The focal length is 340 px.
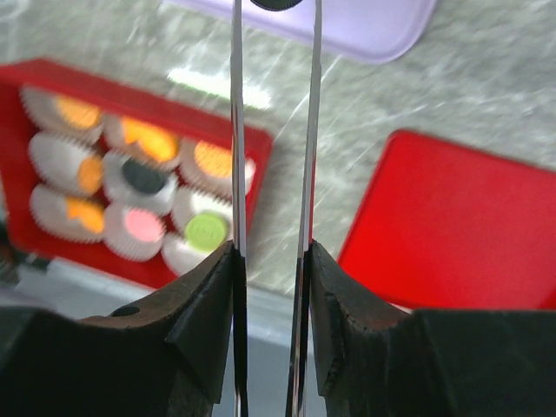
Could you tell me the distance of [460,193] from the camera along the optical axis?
1.071ft

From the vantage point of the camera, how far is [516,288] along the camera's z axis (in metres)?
0.374

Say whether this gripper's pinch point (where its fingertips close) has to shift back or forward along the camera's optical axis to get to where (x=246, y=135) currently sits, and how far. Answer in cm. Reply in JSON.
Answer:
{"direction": "forward", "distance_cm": 15.9}

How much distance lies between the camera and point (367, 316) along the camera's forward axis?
7.0 cm

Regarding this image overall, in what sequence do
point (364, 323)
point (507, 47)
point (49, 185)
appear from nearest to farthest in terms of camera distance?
point (364, 323), point (507, 47), point (49, 185)

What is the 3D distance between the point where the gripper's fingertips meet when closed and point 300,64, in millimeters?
201

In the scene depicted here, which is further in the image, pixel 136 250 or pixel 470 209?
pixel 136 250

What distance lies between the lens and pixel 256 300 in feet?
1.482

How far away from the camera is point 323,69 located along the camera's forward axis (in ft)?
0.956

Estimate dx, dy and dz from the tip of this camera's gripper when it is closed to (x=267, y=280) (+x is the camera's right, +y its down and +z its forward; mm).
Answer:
(-16, 74, 282)

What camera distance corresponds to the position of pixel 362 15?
264 mm

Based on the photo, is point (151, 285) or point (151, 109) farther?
point (151, 285)

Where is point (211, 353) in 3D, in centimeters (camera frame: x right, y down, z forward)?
(-2.1, 4.2, 9.8)

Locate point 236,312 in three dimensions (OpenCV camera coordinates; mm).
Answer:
(-18, 41, 131)

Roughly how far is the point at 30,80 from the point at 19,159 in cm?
10.8

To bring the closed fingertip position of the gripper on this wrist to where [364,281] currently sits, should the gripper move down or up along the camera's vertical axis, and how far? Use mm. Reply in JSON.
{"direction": "down", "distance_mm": 71}

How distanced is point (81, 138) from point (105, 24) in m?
0.109

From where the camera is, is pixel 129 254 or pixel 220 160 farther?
pixel 129 254

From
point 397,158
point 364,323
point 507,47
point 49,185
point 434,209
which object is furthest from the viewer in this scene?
point 49,185

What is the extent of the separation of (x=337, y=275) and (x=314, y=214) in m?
0.268

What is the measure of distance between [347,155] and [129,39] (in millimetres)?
226

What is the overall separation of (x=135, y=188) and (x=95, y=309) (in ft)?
0.869

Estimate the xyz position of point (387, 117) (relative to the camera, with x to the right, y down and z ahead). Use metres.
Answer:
(0.091, -0.079, 0.304)

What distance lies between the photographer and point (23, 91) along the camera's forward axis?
0.324m

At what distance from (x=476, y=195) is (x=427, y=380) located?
34.0 cm

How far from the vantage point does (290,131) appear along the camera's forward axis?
0.325 metres

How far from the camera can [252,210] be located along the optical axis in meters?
0.352
